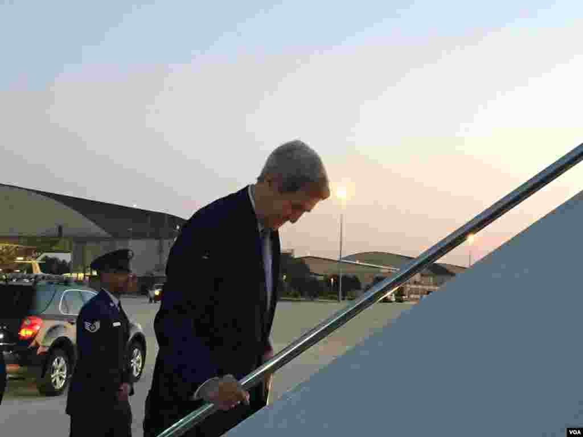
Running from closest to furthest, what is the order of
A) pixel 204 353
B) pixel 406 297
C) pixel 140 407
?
pixel 204 353, pixel 406 297, pixel 140 407

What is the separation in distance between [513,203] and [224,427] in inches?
41.1

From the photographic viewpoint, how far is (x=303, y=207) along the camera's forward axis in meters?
2.30

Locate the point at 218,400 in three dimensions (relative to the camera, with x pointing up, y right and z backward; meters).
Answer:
(-0.46, -0.19, -2.02)

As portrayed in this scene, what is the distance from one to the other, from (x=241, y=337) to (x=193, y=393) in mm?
208

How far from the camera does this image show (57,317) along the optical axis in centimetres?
966

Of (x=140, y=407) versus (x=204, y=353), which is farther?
(x=140, y=407)

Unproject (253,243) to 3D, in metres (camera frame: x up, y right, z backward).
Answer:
(-0.07, -0.11, -2.29)

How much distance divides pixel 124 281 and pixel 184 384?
259 cm

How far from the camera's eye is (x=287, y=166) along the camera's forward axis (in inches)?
87.7

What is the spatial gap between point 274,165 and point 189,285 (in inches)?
16.2

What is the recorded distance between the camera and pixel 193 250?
2.23 metres

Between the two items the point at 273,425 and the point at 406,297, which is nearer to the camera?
the point at 273,425

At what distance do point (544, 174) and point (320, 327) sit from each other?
66 cm

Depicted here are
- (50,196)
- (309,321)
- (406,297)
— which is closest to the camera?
(406,297)

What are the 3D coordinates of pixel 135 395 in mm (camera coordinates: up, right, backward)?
(-2132, -1872, -9594)

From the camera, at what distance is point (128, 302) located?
42.3 meters

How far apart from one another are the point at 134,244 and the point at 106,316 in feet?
198

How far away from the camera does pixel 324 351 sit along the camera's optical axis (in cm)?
1352

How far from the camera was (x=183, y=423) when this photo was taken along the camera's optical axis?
196 centimetres

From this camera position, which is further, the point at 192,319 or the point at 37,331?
the point at 37,331

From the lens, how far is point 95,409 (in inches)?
159

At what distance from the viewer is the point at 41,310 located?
9.46 m
